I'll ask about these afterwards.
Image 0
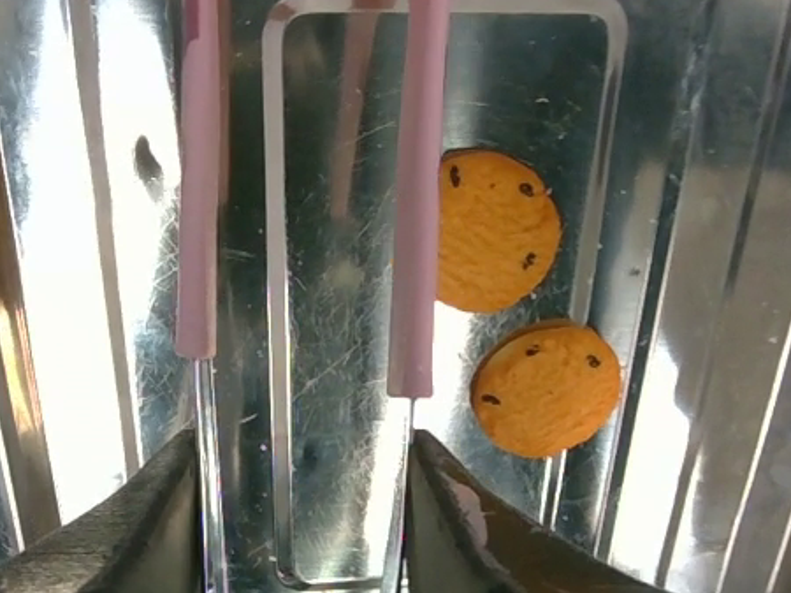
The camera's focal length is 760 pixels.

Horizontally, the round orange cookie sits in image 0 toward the right.
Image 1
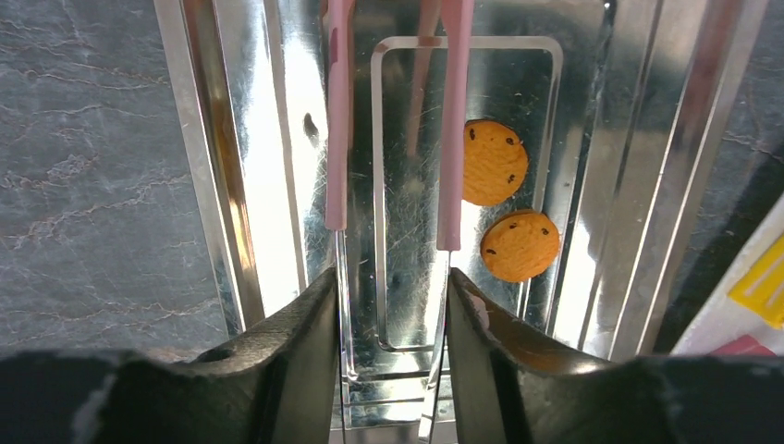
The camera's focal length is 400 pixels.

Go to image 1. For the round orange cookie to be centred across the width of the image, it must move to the left.
